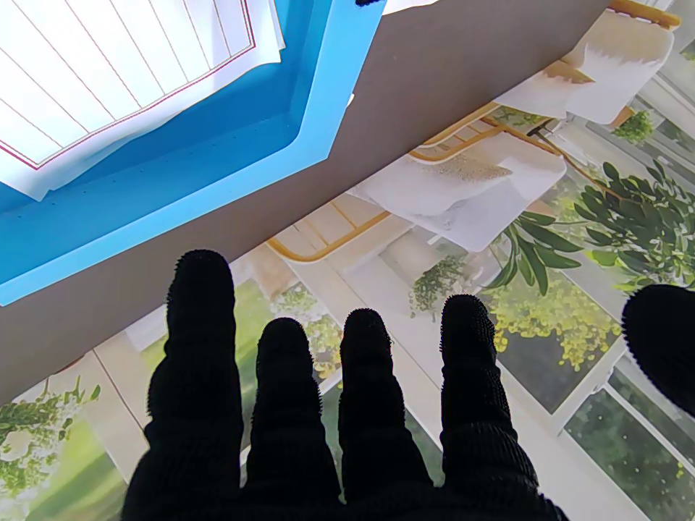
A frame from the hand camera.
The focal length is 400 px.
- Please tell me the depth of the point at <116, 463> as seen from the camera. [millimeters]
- Relative to the camera, the point at <116, 463> sits at a depth of 457 mm.
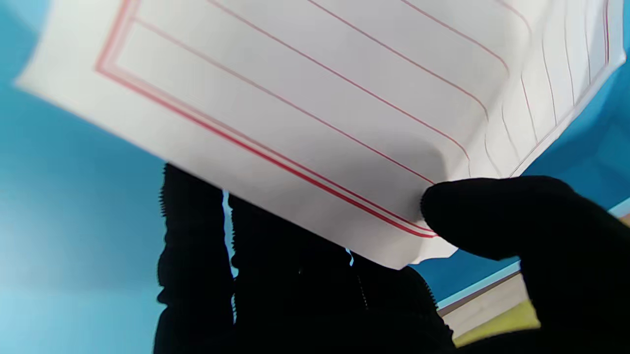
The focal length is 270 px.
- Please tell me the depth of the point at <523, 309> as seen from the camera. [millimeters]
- Relative to the camera, the point at <523, 309> sits at a depth of 397 mm.
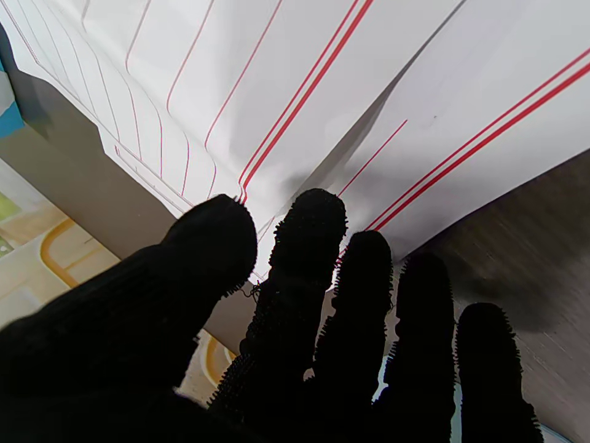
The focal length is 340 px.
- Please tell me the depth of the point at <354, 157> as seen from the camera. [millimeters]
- Relative to the camera, the point at <354, 157> sits at a depth of 113 mm.
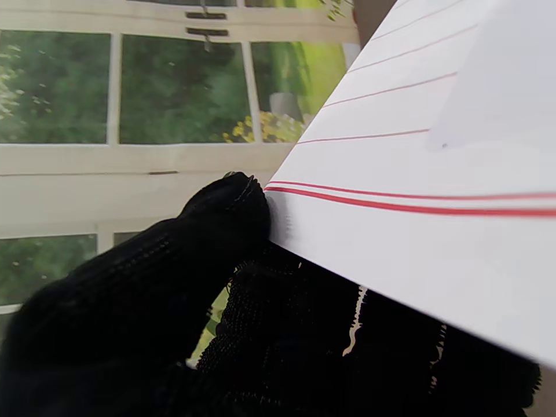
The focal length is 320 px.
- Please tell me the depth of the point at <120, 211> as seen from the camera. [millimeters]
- Relative to the camera, the point at <120, 211> sits at a depth of 444 mm.
